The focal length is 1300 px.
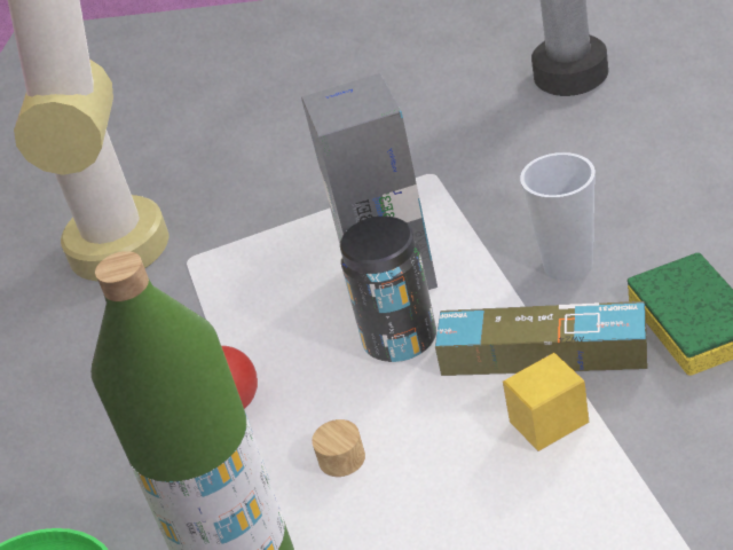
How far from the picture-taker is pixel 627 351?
1.086 meters

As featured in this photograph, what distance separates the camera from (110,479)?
1.121 metres

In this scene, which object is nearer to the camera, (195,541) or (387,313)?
(195,541)

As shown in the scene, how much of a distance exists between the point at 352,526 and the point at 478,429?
136 millimetres

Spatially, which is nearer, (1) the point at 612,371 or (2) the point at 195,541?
(2) the point at 195,541

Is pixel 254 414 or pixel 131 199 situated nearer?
pixel 254 414

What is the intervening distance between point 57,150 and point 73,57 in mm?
93

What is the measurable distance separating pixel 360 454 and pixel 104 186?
1.347ft

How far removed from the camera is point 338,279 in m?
1.267

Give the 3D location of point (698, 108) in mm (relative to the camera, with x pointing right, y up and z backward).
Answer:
(349, 175, -1370)

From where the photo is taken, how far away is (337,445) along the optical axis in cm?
106.2

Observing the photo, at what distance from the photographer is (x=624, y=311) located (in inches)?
43.42

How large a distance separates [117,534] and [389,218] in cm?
35.0

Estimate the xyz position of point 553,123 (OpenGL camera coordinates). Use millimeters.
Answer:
(201, 163, -1400)

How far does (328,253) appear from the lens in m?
1.300

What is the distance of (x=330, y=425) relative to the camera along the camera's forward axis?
1.080 m

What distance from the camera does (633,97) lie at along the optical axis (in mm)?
1407

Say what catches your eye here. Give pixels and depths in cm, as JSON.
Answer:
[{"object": "cylinder", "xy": [338, 448], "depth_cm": 105.9}, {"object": "bottle", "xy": [181, 417], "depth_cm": 85.2}, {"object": "box", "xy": [542, 337], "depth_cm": 109.8}, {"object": "jar", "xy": [387, 289], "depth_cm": 110.0}]
